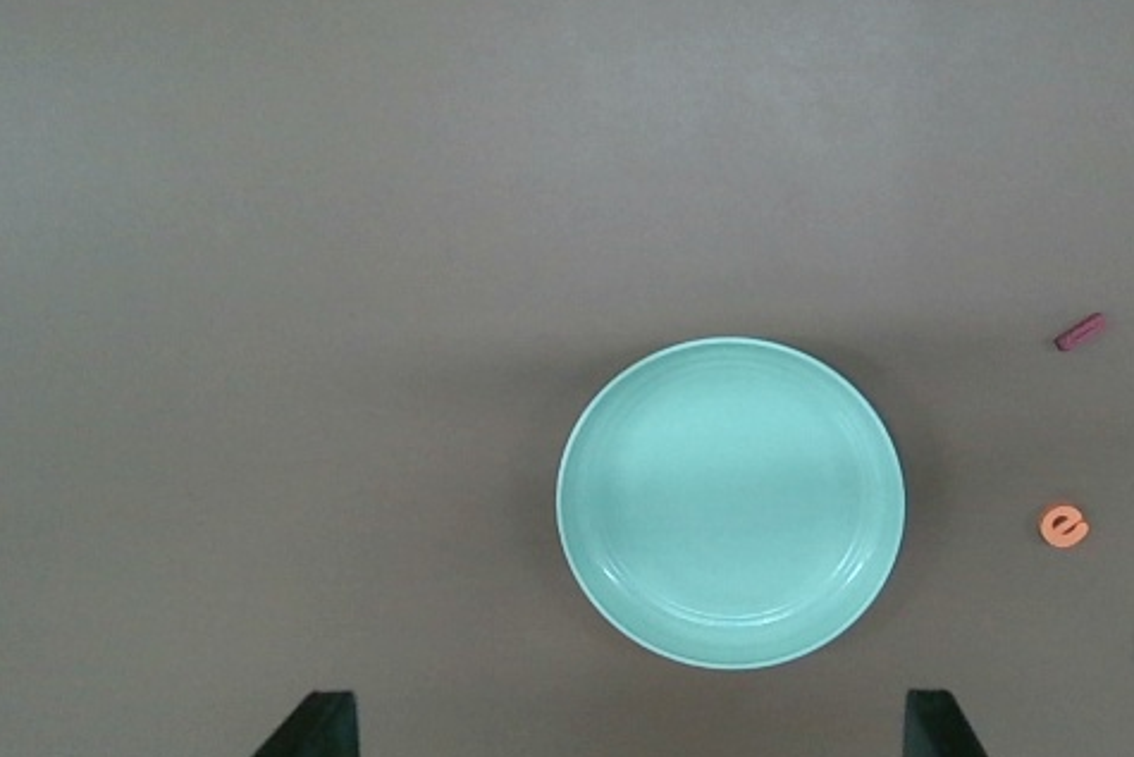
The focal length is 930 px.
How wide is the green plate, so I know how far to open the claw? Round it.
20 centimeters
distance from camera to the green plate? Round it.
55 centimeters
